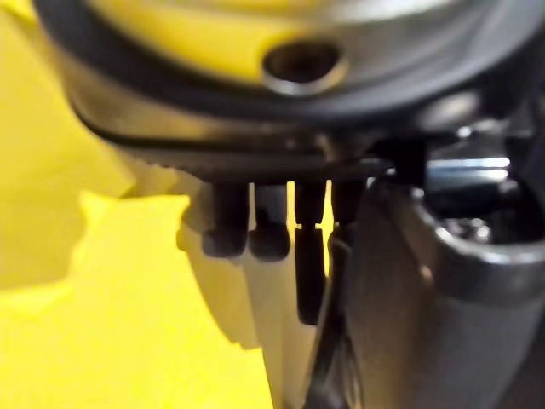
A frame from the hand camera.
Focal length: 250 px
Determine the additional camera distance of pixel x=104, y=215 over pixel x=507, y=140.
4.7 cm
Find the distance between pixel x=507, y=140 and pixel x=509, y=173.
0.8 cm
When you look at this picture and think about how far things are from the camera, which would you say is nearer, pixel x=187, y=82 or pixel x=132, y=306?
Pixel x=187, y=82
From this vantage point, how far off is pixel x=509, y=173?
4.9 cm
